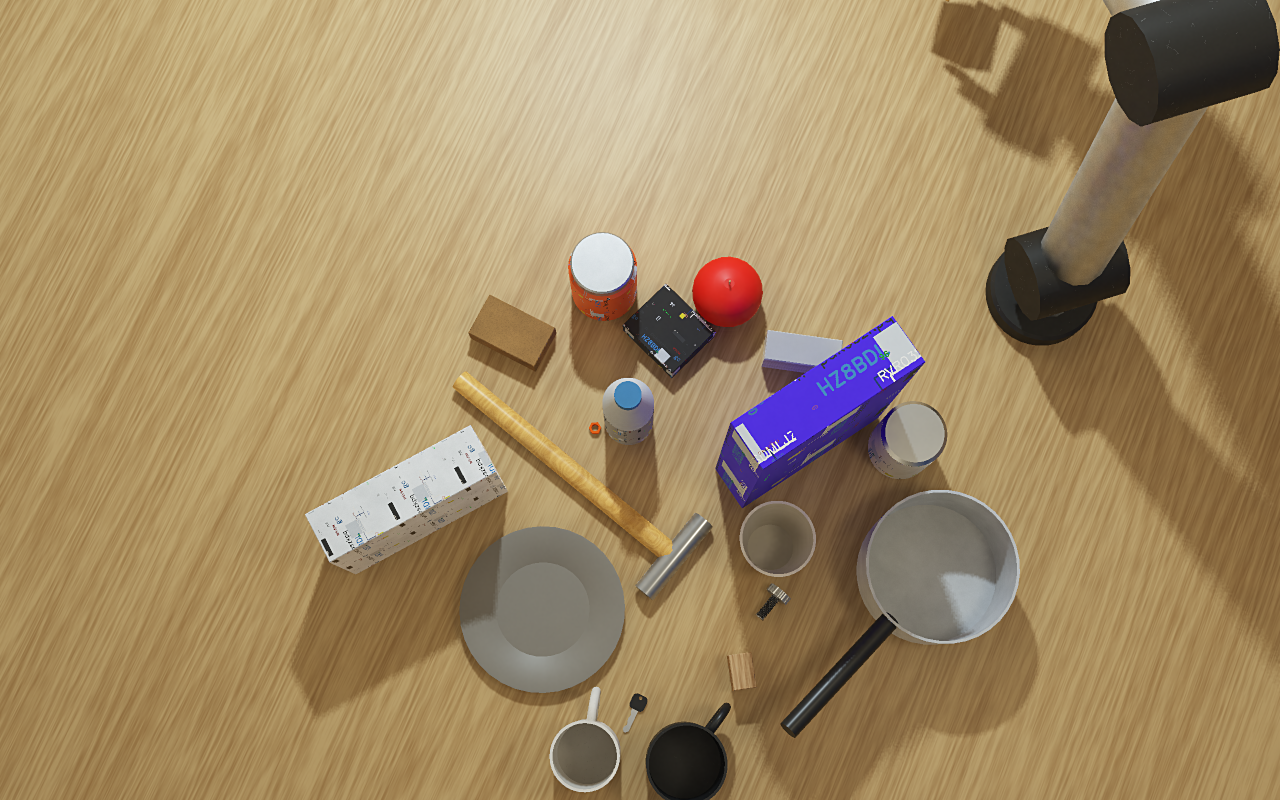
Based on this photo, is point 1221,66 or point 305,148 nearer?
point 1221,66

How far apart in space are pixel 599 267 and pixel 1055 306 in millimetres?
508

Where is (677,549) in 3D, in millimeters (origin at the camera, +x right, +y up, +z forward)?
(43, -172, 1790)

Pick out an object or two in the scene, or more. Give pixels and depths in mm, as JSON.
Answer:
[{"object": "can", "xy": [907, 440], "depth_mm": 1730}, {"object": "box", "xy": [816, 411], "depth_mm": 1532}]

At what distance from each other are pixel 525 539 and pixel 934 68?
76.9 cm

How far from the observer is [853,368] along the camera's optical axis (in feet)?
5.052

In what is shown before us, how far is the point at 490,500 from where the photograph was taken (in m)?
1.822

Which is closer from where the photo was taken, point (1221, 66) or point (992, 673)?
point (1221, 66)

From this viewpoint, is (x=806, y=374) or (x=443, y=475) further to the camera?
(x=443, y=475)

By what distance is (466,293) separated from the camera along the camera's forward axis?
73.80 inches

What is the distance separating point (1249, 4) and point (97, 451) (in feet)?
4.358

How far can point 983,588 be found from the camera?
1.804 m

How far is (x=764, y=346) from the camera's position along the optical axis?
1.847 meters

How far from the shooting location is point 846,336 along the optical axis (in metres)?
1.865

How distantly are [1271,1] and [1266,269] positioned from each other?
0.349 metres

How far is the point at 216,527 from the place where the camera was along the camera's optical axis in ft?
5.973

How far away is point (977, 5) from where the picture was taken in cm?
194.6

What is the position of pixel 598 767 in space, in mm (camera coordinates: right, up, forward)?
(-47, -417, 1765)
